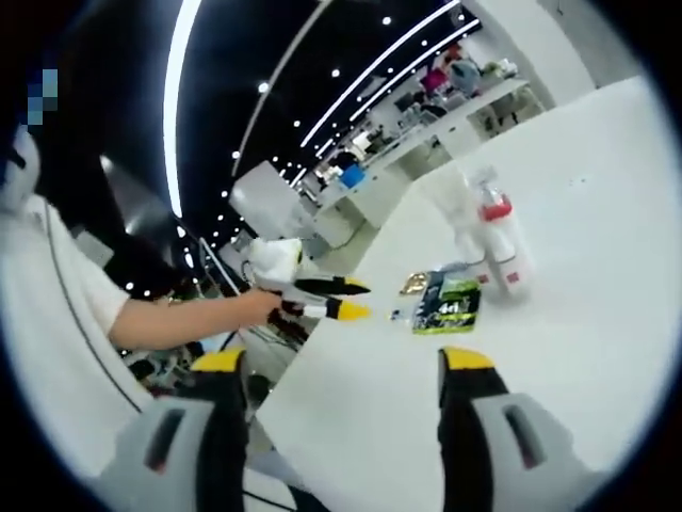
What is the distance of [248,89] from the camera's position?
88.55 inches

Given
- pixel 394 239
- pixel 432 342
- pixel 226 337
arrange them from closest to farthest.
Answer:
pixel 432 342 → pixel 226 337 → pixel 394 239

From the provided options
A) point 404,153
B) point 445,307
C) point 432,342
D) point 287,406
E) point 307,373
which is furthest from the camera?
point 404,153

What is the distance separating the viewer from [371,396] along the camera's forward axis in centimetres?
29.4

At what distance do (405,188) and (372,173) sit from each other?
0.52 metres

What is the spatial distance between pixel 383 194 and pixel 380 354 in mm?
2644

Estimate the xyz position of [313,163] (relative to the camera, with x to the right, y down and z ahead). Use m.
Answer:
(-0.666, -2.088, 4.890)

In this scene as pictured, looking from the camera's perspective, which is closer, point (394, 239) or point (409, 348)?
point (409, 348)

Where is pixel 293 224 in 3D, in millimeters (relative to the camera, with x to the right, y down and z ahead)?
(-961, -567, 4306)

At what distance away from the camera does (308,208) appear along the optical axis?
4166mm

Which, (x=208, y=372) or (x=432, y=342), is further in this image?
(x=432, y=342)

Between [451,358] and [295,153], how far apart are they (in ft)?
17.66

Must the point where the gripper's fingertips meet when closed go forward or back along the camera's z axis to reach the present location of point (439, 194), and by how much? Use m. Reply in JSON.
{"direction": "forward", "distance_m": 0.124}

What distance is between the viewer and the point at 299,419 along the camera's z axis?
1.119 feet

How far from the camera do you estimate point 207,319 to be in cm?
29.7

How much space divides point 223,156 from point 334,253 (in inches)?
106.96

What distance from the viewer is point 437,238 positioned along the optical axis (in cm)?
51.4

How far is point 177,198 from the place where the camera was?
2571mm

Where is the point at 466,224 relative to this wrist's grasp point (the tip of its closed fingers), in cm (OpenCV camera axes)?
(14.1, -9.1, 11.6)

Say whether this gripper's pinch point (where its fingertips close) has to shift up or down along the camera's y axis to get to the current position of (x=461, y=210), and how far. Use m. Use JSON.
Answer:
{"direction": "up", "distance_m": 0.107}

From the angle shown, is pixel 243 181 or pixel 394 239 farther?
pixel 243 181

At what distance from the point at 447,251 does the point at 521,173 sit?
11.91 inches

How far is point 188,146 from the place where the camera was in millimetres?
2350

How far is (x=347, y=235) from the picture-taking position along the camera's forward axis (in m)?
3.90

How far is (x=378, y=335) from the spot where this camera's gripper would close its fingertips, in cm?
30.2

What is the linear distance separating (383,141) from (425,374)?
5311mm

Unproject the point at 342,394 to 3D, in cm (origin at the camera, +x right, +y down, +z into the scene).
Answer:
(0.0, 24.8, 33.8)
